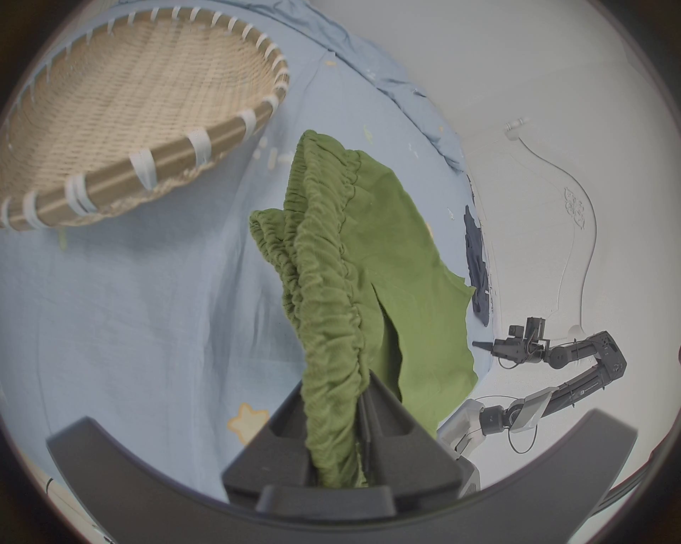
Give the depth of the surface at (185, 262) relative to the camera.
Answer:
0.11 m.
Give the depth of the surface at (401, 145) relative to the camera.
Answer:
0.38 m.
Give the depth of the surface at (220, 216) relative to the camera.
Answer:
0.13 m.
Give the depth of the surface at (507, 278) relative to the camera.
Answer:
0.73 m.
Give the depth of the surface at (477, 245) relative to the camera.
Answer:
0.68 m.
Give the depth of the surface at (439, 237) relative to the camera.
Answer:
0.40 m.
